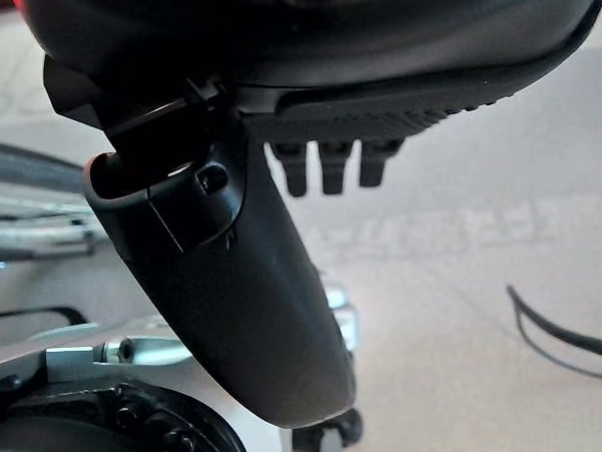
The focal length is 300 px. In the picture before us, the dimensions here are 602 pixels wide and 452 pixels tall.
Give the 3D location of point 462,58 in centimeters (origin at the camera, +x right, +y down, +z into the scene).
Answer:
(3.0, -3.1, 5.8)

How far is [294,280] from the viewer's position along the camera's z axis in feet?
0.237

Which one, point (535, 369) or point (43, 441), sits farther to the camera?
point (535, 369)

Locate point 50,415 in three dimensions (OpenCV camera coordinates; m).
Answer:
(-0.078, 0.059, 0.090)

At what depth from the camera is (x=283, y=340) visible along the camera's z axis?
0.074 metres

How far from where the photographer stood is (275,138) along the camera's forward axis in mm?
77

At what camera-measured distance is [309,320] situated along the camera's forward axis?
0.252ft

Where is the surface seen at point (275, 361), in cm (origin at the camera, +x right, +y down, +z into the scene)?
(-0.6, 3.5, 7.6)

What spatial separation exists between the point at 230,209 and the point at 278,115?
0.023m

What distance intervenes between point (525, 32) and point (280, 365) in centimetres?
8.5

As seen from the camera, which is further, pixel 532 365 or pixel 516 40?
pixel 532 365

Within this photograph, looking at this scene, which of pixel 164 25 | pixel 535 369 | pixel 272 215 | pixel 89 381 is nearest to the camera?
pixel 164 25

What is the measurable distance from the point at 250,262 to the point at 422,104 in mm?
49

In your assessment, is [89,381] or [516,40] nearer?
[516,40]

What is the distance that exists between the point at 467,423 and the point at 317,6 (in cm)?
27.6

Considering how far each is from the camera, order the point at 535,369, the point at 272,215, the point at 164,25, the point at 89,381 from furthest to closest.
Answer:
the point at 535,369 > the point at 89,381 > the point at 272,215 > the point at 164,25

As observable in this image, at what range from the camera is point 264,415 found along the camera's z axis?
8.2 cm

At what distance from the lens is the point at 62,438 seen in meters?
0.078

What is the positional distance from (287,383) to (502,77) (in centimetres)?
8.6

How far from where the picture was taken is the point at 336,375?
0.087m

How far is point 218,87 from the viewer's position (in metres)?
0.056

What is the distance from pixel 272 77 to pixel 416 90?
0.029m

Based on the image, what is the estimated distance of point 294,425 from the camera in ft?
0.284
